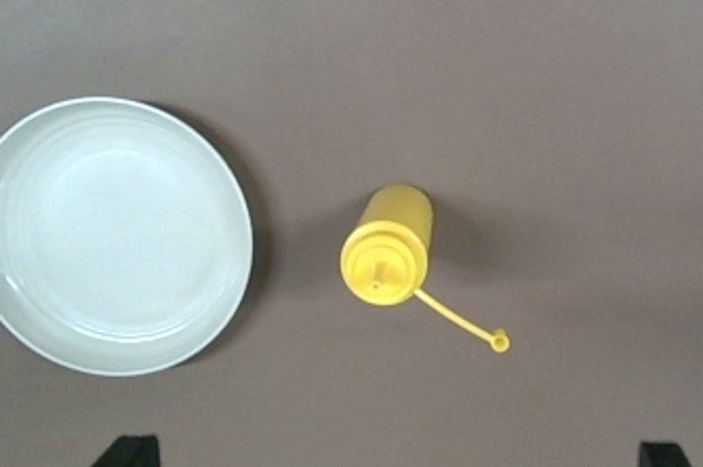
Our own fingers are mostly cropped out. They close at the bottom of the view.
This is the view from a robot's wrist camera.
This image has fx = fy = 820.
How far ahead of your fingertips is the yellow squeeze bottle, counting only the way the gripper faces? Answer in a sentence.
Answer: In the gripper's forward direction, the gap from the tips to the yellow squeeze bottle measures 27 cm.
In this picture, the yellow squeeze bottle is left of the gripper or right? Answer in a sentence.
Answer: From the hand's current position, the yellow squeeze bottle is to the left.
